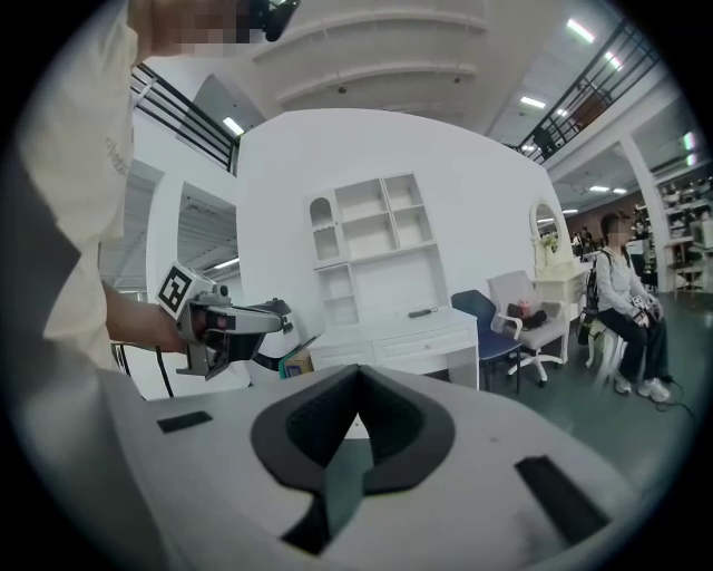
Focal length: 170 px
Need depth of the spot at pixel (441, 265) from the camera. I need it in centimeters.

120.9 cm.

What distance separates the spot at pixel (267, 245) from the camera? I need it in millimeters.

1707 mm.

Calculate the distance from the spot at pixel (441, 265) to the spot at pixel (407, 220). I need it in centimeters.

55.5 cm.

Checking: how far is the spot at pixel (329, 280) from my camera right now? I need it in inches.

62.7 in.

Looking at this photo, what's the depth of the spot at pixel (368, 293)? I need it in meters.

1.538 m.

